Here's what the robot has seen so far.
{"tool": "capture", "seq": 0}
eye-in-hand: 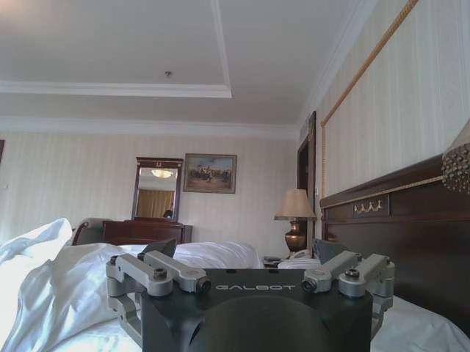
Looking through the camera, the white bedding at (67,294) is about 0.86m away.
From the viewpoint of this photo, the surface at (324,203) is 2.47m away.
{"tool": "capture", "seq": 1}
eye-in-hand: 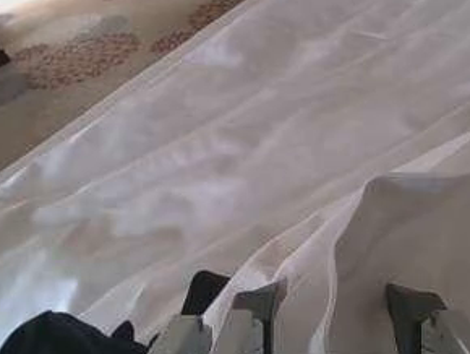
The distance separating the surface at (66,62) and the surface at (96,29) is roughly 0.37m.
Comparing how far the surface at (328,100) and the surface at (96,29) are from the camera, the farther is the surface at (96,29).
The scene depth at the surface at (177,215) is 0.63m.
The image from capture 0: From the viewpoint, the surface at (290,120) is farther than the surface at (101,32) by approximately 1.64m.
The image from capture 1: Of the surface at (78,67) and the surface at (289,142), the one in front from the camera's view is the surface at (289,142).
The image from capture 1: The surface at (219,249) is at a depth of 0.56m.
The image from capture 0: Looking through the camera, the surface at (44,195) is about 4.60m away.
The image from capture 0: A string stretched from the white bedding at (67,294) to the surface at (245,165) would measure 3.75m.
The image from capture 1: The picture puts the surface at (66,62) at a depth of 3.12m.
